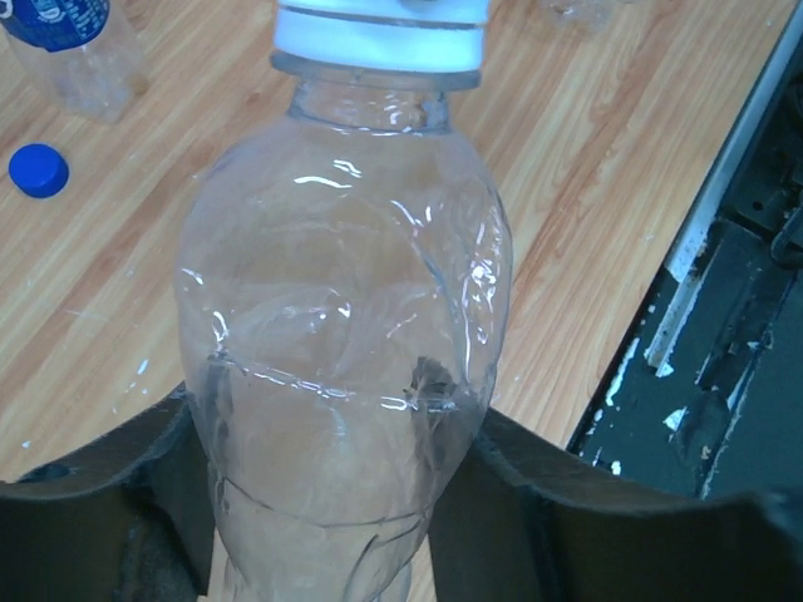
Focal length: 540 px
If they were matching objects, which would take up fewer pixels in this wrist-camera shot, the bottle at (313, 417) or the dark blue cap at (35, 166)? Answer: the dark blue cap
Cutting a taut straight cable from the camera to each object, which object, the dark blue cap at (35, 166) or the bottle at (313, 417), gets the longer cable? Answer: the dark blue cap
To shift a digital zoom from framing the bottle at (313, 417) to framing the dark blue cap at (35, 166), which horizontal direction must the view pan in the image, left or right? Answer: left
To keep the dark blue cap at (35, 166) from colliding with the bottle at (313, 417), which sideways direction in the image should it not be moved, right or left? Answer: right
